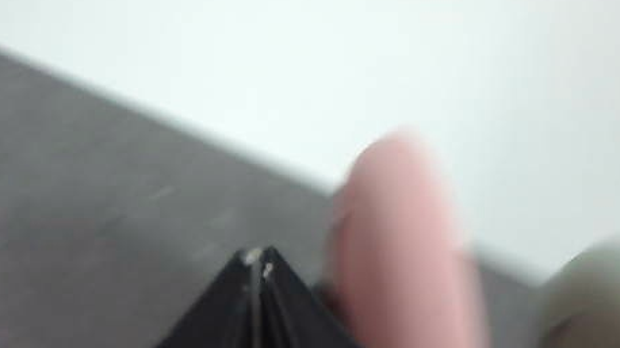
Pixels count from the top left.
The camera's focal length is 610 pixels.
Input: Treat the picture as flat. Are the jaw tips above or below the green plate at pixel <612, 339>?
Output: The jaw tips appear above the green plate at pixel <612, 339> in the picture.
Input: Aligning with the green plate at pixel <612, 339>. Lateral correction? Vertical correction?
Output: That's 188 mm right and 153 mm down.
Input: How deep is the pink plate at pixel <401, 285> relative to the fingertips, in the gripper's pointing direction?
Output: About 104 mm along the axis.
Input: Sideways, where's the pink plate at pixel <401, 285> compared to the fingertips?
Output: 57 mm right or so.
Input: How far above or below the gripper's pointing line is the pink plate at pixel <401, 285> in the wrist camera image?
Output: Estimate: 78 mm down.
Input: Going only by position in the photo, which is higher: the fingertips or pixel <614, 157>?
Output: In the photo, pixel <614, 157> appears higher than the fingertips.
